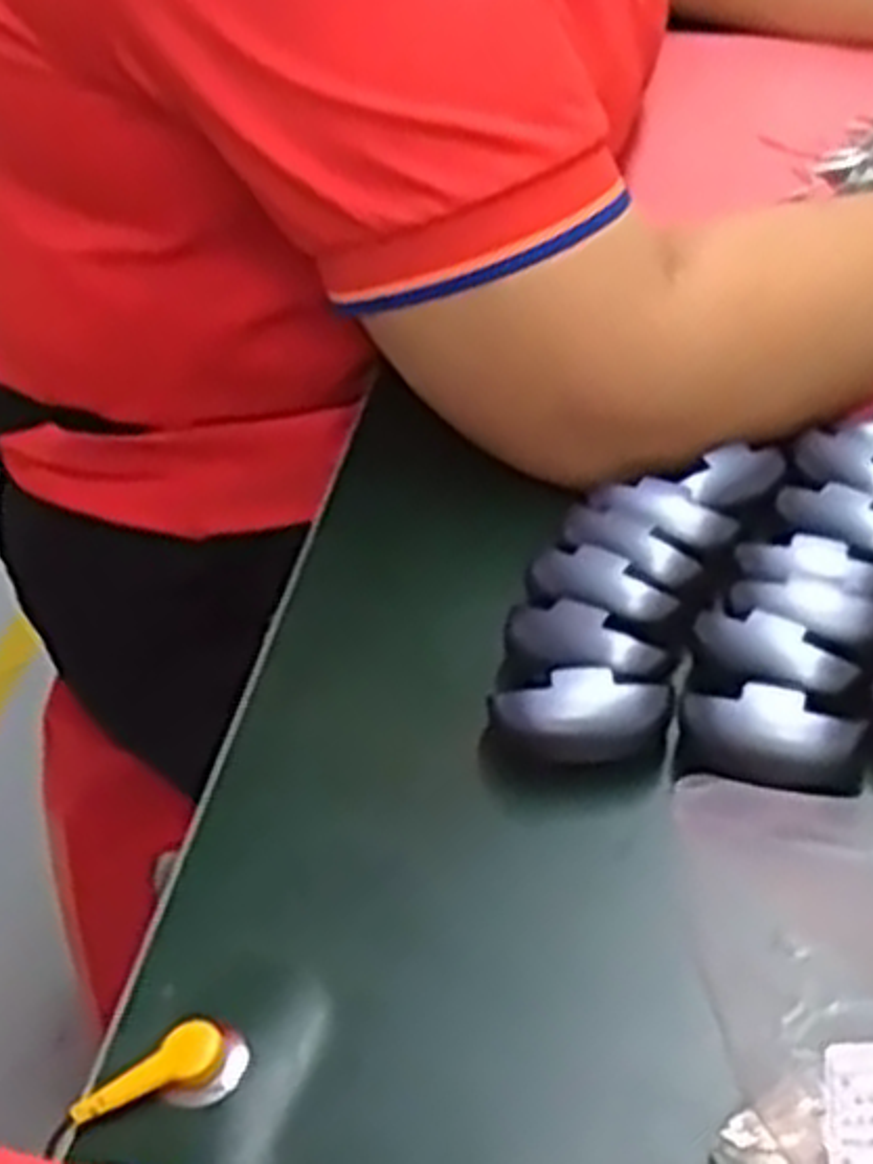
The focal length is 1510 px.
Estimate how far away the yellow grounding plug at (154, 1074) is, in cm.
39.5
